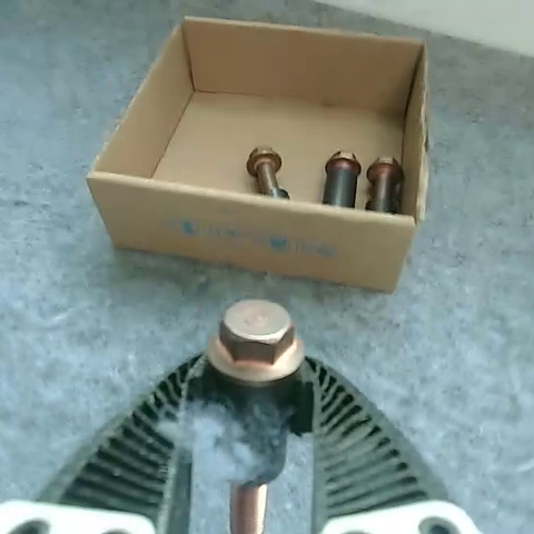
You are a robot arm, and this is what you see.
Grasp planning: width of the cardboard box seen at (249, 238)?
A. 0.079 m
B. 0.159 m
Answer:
B.
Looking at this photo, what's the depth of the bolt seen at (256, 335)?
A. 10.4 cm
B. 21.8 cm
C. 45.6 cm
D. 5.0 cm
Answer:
A.
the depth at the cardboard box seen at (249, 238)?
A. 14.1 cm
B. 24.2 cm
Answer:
B.
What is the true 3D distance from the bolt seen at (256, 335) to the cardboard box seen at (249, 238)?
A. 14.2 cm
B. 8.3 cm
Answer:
A.
